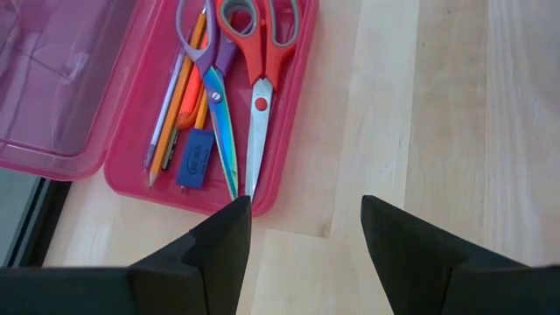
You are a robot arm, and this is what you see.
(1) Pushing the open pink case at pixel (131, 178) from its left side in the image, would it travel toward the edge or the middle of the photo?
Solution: The middle
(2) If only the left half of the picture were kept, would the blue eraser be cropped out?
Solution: No
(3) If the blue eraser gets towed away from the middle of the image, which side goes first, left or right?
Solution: Left
